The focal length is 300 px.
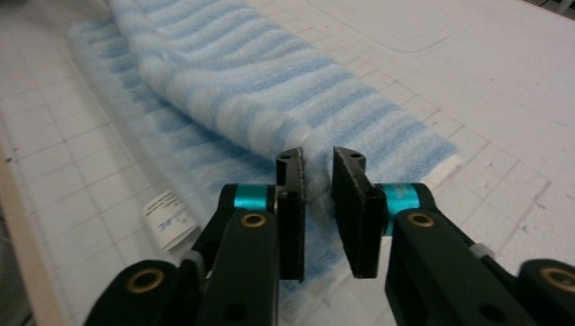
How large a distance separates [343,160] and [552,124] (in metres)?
0.212

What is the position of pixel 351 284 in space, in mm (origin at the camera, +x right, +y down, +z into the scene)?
(28, 54, 129)

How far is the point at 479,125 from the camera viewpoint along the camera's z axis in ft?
0.668

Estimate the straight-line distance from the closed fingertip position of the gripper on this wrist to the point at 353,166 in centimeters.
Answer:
2.6

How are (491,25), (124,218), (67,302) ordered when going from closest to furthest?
(67,302), (124,218), (491,25)

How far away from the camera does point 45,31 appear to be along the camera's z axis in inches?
9.28

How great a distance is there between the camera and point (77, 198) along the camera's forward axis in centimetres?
14.7

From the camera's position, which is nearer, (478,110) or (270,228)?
(270,228)

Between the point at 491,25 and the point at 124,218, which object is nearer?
the point at 124,218

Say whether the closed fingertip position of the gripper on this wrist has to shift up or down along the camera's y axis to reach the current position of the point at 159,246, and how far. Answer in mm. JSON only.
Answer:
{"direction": "down", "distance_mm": 31}

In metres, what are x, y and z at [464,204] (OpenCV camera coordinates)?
(0.098, 0.023, 0.162)

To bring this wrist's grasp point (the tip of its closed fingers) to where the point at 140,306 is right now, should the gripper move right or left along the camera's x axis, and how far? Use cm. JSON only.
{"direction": "left", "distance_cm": 3.1}

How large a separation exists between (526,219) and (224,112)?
17.3cm

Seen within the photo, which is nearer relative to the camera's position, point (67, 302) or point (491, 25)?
point (67, 302)

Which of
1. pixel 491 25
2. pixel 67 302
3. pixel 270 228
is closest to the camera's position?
pixel 270 228

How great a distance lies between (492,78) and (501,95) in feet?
0.077

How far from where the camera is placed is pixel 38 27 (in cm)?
23.9

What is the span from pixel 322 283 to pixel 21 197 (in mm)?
152

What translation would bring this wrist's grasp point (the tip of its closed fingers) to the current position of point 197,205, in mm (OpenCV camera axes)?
(-46, 11, 9)

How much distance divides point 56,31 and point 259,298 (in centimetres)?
29.4

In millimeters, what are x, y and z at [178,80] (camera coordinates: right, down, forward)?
(-64, -48, 172)

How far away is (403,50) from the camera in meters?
0.258

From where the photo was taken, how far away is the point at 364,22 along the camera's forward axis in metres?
0.286

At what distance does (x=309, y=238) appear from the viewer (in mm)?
103

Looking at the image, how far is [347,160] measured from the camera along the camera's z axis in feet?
0.302

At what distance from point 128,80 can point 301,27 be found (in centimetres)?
15.7

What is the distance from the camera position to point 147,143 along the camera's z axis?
16.8cm
